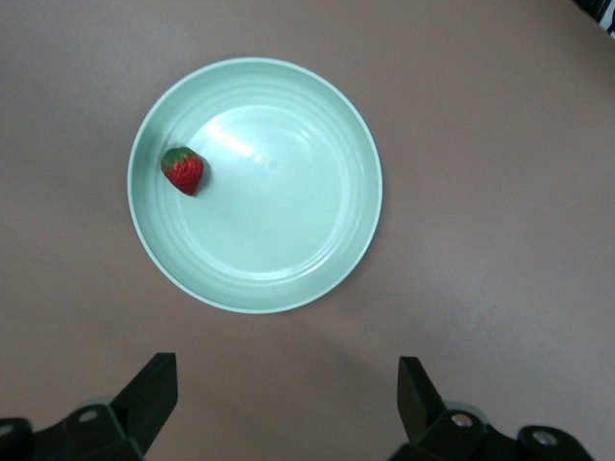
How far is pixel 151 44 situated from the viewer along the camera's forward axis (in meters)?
0.308

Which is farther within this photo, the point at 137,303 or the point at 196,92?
the point at 137,303

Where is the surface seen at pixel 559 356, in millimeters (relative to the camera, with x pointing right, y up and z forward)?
(234, -117, 345)

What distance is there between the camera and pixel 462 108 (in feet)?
1.044

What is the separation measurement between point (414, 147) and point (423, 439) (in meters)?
0.266

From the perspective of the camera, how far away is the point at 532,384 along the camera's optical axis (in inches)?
13.66

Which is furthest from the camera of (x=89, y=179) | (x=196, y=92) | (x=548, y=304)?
(x=548, y=304)

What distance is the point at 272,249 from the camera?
0.322 metres

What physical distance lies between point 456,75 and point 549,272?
7.63 inches

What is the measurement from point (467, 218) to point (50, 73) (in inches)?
14.56

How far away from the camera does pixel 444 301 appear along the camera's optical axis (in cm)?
33.6

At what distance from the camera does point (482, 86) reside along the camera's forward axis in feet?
1.038

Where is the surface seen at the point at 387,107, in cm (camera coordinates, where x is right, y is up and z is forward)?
(6.8, 10.4, 31.7)

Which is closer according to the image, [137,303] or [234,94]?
[234,94]

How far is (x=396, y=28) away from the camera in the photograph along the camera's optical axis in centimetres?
31.0

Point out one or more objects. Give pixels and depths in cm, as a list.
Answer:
- plate (279, 221): 32.0 cm

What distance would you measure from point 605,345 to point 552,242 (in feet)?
0.373

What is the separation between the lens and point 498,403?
34.8cm
